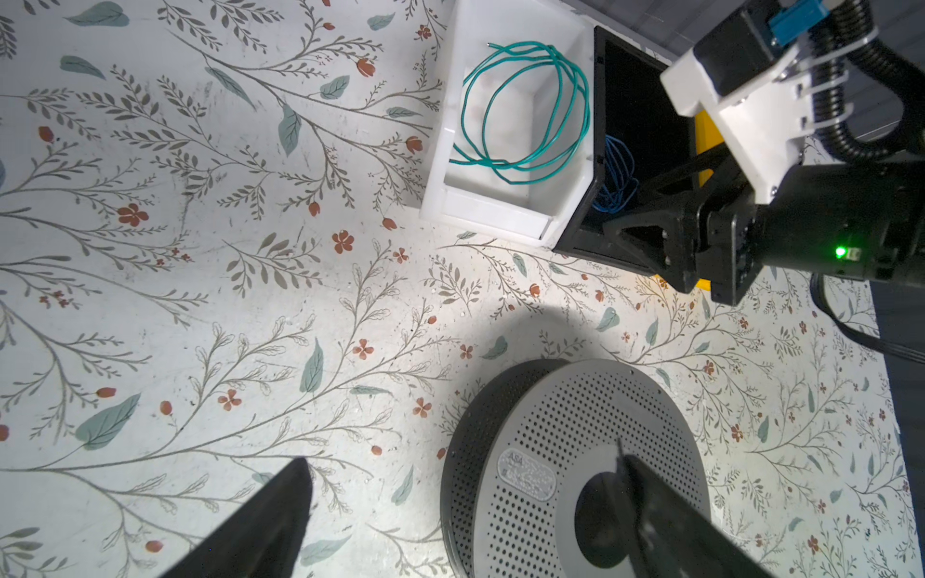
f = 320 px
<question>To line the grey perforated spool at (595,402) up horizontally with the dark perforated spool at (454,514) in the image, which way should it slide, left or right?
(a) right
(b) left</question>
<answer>b</answer>
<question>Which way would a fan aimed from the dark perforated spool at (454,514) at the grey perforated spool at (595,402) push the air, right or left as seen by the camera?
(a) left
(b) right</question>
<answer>b</answer>
